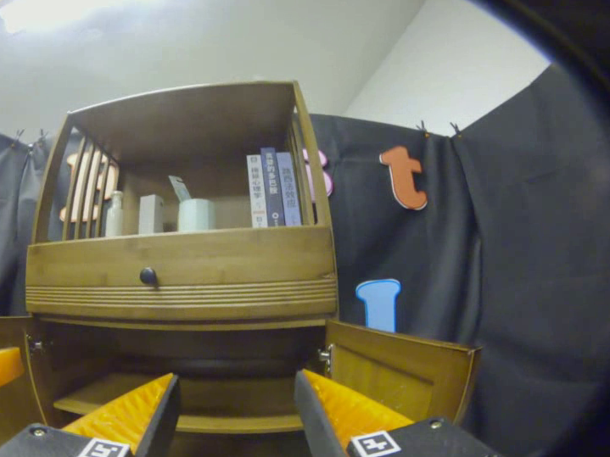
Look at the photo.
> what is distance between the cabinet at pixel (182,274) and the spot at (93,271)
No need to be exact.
About 0.04 metres, straight-line.
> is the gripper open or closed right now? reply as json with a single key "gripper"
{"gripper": "open"}
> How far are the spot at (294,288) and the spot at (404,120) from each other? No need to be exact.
0.43 metres
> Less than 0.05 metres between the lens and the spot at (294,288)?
no
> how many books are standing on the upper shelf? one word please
three
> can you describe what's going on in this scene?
a wooden cabinet stands in front of dark curtains, with a few items on its open top shelf and its lower doors swung open to show an empty-looking inside. some colorful letter-like shapes hang on the curtains, and a gripper with orange pads reaches in from the bottom of the view.
